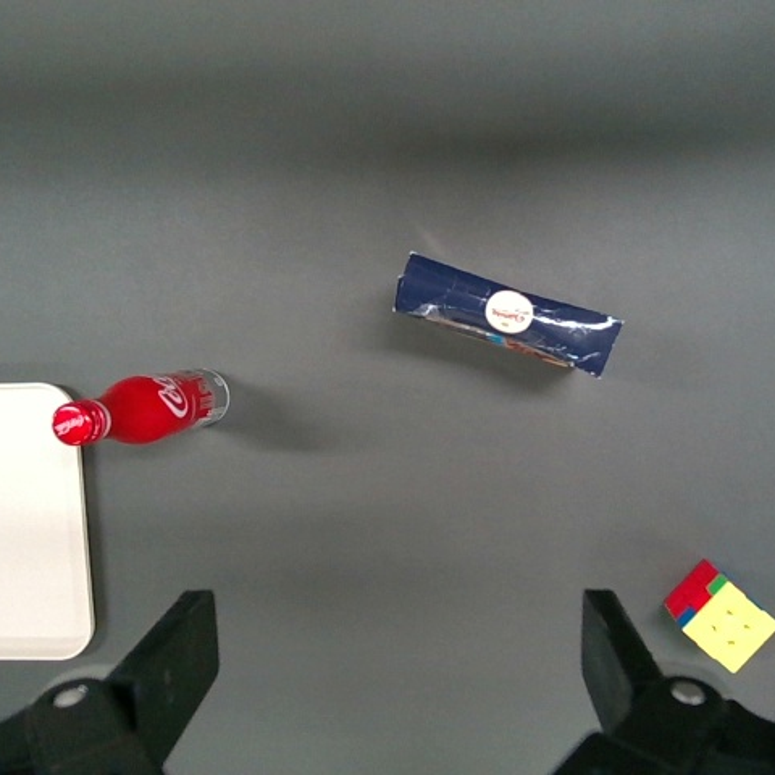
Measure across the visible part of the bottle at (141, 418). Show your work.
True size ≈ 5.0 cm
Endpoints: (136, 376), (144, 443)
Size in the image = √((144 − 136)² + (443 − 376)²) = 67 px
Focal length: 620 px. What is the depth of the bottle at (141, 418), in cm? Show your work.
Distance from the camera = focal length × true size / size in the image = 620 × 5.0 / 67 = 46.3 cm
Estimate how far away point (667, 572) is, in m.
0.561
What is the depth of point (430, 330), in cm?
55.9
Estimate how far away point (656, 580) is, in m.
0.562
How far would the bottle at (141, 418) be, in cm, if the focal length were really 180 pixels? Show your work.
Distance from the camera = focal length × true size / size in the image = 180 × 5.0 / 67 = 13.4 cm
